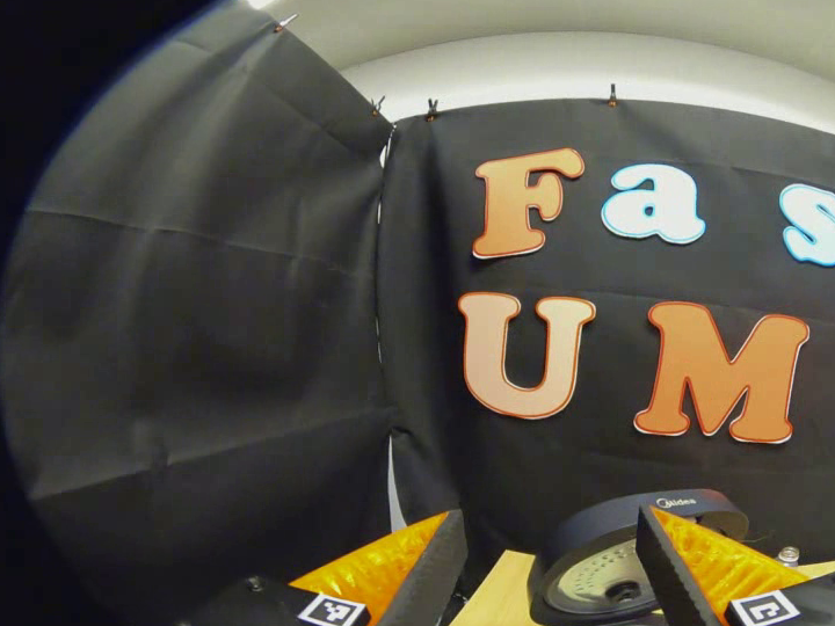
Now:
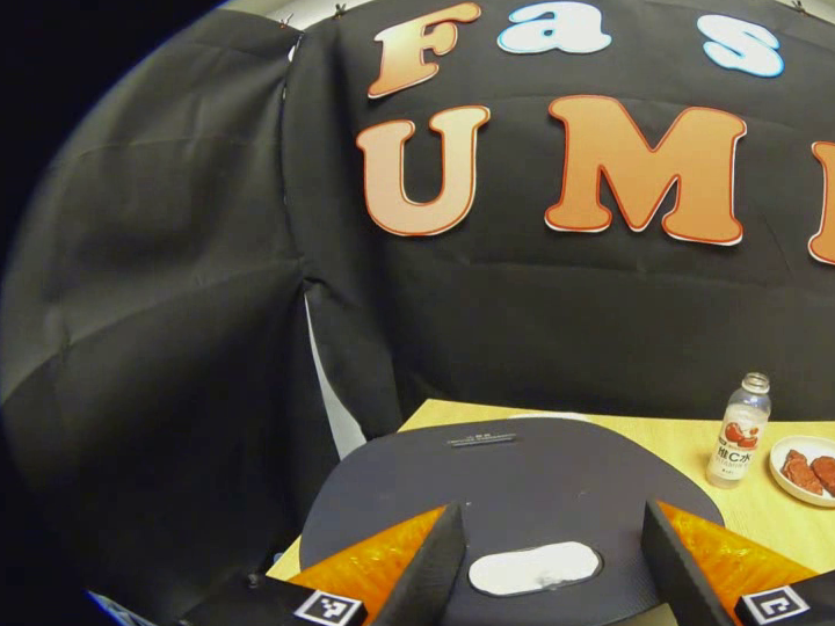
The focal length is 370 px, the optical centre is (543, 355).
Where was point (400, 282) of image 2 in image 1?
[487, 446]
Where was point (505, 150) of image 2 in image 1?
[604, 349]
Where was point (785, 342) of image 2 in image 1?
[812, 507]
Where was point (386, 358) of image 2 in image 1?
[456, 501]
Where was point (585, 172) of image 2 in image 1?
[673, 382]
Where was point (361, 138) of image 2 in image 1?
[463, 301]
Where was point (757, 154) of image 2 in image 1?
[814, 356]
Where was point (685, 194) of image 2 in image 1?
[752, 402]
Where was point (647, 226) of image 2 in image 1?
[717, 431]
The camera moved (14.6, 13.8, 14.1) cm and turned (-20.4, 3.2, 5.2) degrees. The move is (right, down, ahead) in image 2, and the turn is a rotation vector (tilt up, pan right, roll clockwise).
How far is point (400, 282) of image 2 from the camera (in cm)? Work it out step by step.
Same point in image 1: (487, 446)
Lens distortion: too large to triangulate
Estimated depth ≈ 76.2 cm
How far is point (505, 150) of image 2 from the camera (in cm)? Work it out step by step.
Same point in image 1: (604, 349)
Lens distortion: too large to triangulate
Estimated depth ≈ 58.3 cm
